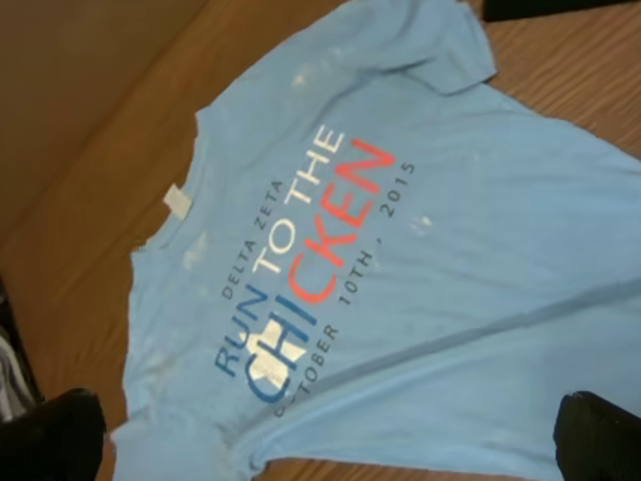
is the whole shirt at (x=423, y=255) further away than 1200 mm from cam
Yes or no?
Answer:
no
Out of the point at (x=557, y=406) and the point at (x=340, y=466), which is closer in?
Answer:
point at (x=557, y=406)
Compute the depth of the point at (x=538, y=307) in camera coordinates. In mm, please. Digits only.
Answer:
430
